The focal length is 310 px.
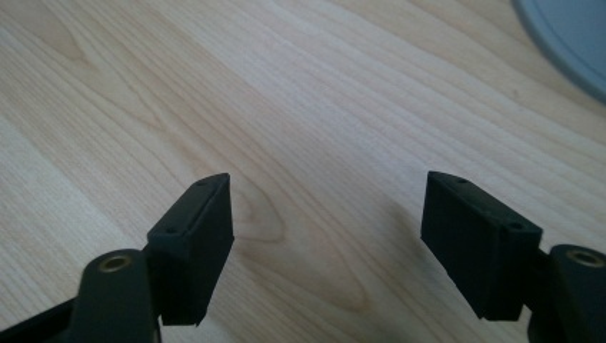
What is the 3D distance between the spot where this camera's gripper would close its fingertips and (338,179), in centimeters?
1.1

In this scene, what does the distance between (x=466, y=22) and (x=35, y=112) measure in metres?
0.192

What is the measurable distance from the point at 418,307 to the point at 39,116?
169mm

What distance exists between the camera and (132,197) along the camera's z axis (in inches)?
4.77

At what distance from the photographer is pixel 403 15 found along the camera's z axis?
0.140 metres

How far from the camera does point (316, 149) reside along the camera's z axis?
124 millimetres

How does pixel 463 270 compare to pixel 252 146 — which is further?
pixel 252 146

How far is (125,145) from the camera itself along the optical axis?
0.127m

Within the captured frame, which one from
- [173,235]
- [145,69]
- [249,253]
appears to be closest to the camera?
[173,235]

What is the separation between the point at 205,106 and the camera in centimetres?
13.0

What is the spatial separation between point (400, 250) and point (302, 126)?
61 millimetres

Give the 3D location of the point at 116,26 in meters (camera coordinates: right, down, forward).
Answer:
(-0.085, -0.067, 0.142)

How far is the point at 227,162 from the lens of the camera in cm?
12.3

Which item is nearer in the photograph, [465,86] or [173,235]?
[173,235]

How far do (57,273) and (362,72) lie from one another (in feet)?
0.469

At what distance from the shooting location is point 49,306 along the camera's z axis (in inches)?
4.40

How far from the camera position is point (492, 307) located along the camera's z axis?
70 millimetres

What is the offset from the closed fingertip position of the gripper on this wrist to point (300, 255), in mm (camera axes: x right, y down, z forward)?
(-9, 22, 1)

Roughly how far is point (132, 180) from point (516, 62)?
0.550ft

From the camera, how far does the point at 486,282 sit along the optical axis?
7.0 centimetres

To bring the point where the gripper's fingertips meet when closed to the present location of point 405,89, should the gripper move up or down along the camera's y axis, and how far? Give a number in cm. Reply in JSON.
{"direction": "up", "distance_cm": 4.3}

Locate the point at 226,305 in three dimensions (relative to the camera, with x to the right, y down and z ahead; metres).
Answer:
(-0.027, 0.047, 0.110)

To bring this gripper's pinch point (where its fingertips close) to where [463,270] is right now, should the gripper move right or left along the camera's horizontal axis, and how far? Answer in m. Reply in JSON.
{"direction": "right", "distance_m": 0.032}

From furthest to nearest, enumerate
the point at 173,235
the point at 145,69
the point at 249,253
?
the point at 145,69 > the point at 249,253 > the point at 173,235

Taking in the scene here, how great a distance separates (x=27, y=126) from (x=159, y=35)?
67 mm

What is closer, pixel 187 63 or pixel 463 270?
pixel 463 270

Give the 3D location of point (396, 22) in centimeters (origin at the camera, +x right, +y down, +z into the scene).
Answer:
(4.3, -6.8, 13.9)
